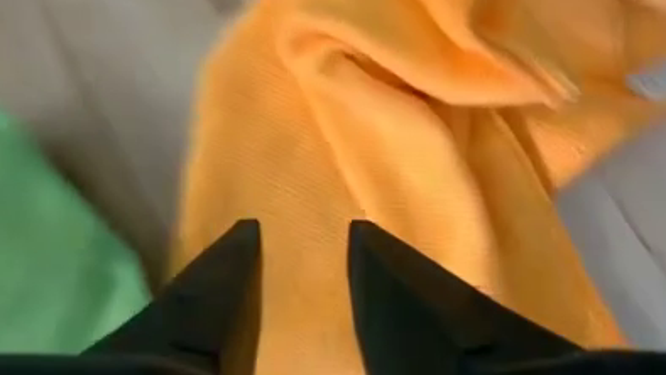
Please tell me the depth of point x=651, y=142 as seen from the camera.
about 23.1 cm
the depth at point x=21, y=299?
about 20.8 cm
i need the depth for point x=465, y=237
about 20.9 cm
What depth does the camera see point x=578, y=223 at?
about 23.1 cm
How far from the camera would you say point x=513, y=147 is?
about 20.9 cm
